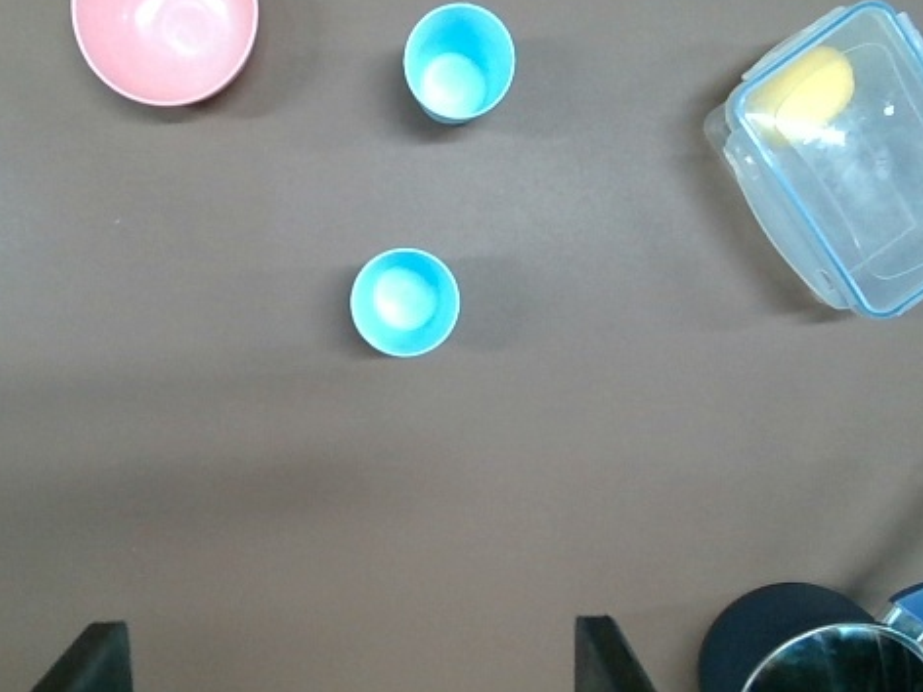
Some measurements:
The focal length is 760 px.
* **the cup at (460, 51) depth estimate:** 57.1 cm
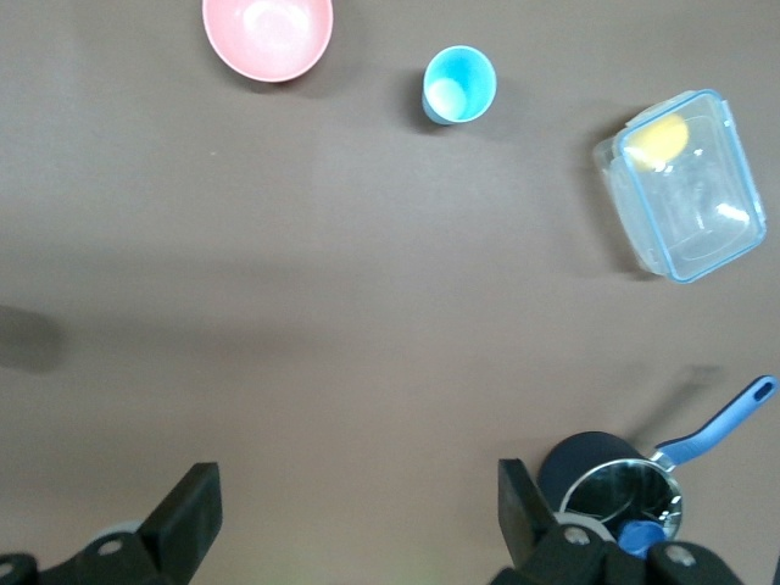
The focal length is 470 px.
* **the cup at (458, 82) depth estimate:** 55.6 cm
